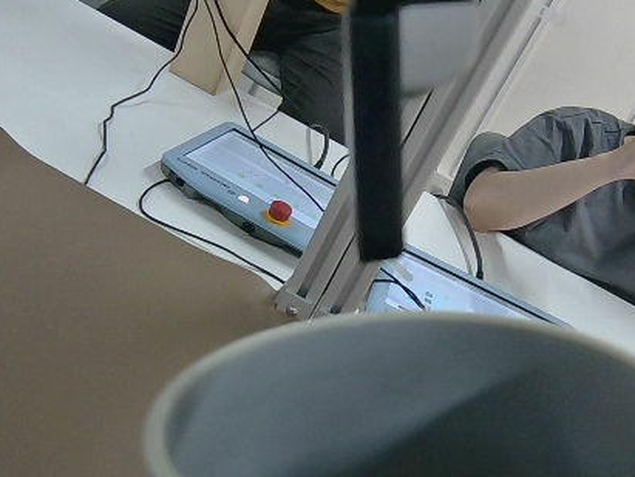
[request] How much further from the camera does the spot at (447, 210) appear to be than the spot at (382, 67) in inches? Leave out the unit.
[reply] 44.2
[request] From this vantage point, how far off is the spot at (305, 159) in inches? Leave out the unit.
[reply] 47.0
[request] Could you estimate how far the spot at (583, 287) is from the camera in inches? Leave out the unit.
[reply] 48.5
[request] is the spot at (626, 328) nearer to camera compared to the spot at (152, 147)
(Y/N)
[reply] N.
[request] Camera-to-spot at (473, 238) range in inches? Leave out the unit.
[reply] 46.0
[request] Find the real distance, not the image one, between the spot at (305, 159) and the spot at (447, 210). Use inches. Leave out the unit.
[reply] 10.6
